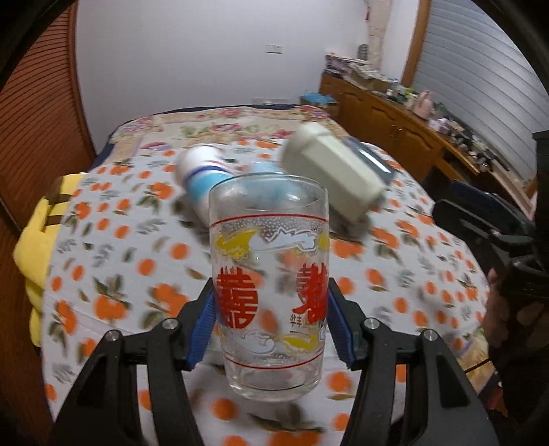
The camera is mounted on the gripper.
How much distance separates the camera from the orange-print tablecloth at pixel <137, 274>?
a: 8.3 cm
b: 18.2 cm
b
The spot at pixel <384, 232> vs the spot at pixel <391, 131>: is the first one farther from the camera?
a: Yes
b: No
b
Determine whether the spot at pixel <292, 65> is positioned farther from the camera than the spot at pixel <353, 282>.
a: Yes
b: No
a
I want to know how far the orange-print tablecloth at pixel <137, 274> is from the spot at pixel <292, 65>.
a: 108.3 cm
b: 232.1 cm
b
